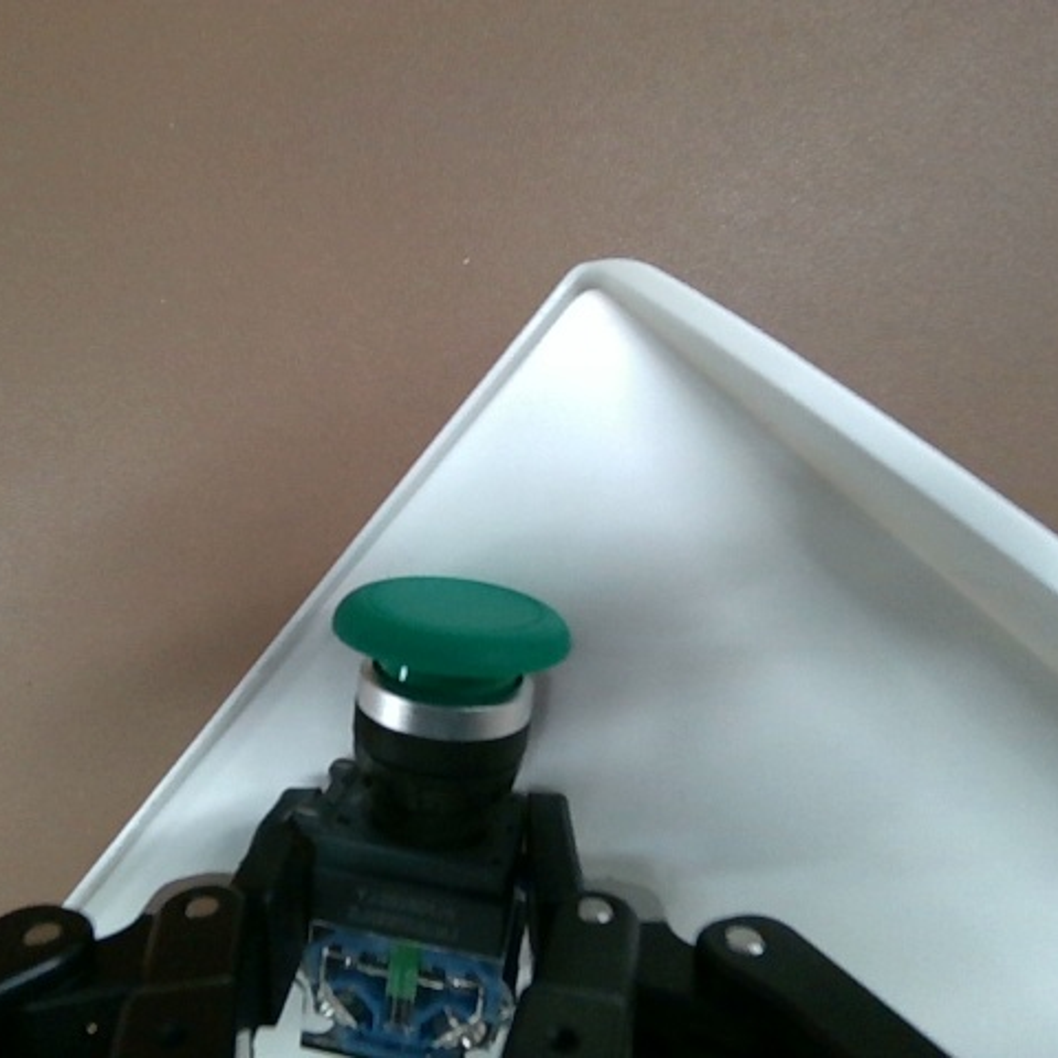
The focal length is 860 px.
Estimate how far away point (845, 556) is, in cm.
15.8
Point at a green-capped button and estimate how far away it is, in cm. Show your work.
Position in the image: (450, 640)
Opposite edges: (342, 641), (569, 641)
Apparent size = 569 - 342 = 227 px
Real size ≈ 3.8 cm
Depth = focal length × real size / apparent size = 860 × 3.8 / 227 = 14.4 cm
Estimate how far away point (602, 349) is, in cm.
15.3
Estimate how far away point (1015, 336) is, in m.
0.205
